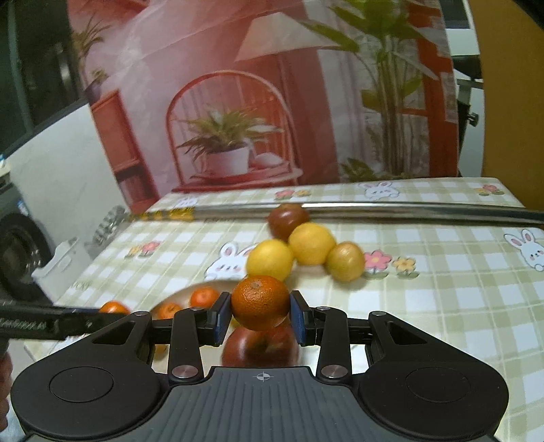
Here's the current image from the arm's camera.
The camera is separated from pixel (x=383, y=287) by 271mm.
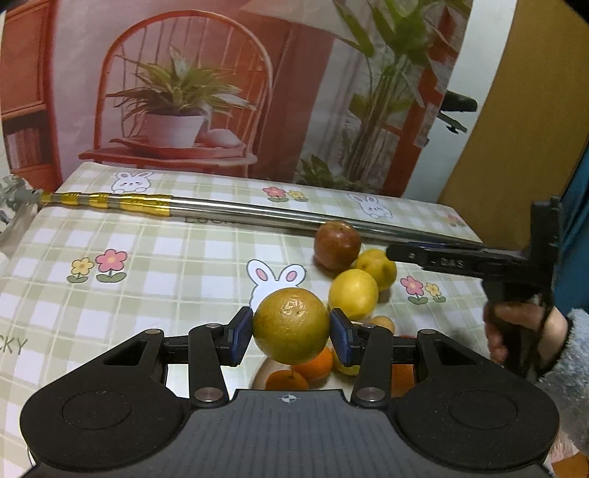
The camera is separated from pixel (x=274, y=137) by 644mm.
